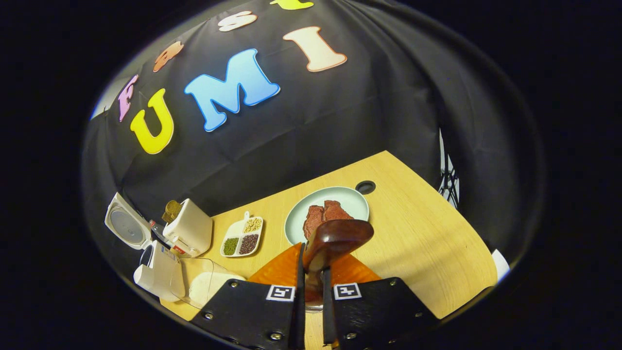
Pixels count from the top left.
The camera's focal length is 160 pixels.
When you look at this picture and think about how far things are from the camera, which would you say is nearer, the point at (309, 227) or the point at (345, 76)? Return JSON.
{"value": "point at (309, 227)"}
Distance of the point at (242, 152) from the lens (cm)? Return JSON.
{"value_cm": 62.0}
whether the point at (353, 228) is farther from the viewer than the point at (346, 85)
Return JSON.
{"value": false}
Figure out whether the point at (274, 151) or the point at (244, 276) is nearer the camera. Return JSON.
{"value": "point at (244, 276)"}
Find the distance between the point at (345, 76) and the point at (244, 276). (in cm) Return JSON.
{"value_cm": 83.0}
